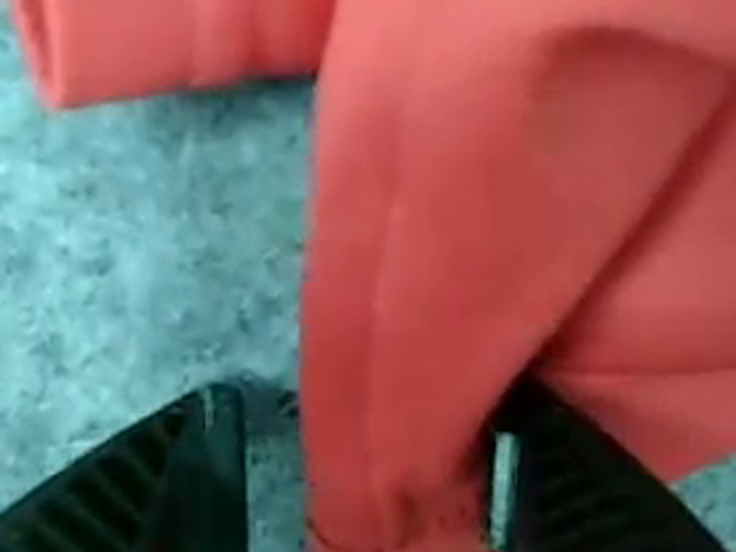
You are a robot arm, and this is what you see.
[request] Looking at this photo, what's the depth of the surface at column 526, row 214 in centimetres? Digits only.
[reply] 10.9
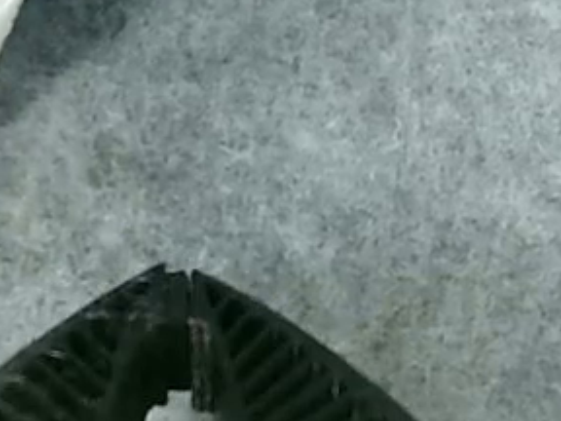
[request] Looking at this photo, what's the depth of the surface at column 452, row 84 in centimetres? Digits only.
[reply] 14.2
